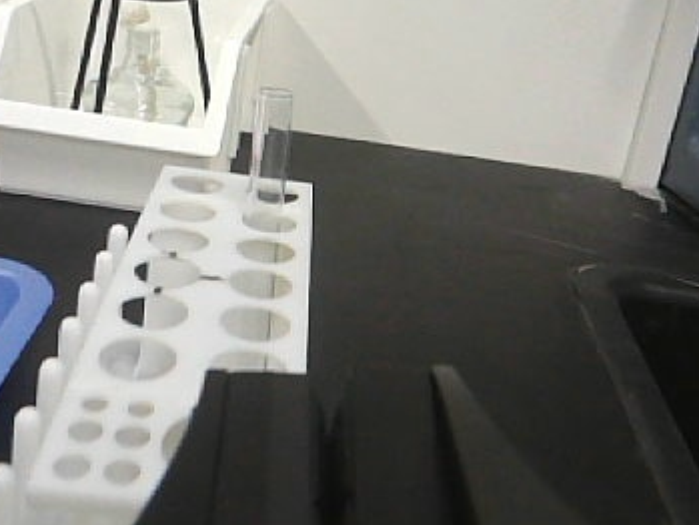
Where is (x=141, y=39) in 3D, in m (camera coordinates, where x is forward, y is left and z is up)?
(0.664, 0.141, 0.152)

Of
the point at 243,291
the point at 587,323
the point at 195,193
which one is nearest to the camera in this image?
the point at 243,291

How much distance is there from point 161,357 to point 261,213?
124mm

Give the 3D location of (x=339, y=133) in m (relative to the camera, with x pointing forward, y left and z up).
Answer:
(0.833, 0.008, 0.109)

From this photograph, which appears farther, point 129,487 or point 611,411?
point 611,411

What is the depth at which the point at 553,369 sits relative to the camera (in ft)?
1.76

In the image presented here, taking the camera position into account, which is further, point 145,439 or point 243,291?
point 243,291

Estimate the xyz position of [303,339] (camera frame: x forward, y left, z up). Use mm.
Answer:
(333, 15, -26)

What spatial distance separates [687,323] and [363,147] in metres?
0.30

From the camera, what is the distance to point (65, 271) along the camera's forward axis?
553 millimetres

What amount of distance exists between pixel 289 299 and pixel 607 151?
54.3 cm

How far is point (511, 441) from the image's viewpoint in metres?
0.47

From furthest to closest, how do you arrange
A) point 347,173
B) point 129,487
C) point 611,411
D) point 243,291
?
point 347,173, point 611,411, point 243,291, point 129,487

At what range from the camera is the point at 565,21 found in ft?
2.58

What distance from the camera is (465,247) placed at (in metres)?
0.67

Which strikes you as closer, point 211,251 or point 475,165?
point 211,251

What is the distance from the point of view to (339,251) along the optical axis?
63.1cm

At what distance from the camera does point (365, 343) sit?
0.53 metres

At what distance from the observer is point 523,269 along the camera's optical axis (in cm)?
64.5

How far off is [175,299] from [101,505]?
0.10 meters

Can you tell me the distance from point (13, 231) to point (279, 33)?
306 millimetres

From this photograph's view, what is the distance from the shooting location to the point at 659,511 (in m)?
0.44
